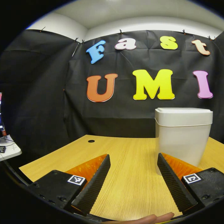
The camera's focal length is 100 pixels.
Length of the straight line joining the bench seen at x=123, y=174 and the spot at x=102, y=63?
0.945 m.
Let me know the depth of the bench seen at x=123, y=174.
0.295 m.
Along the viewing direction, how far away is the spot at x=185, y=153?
0.209 m.
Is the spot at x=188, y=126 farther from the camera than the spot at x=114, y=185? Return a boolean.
False
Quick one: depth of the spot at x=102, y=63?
0.833 m.
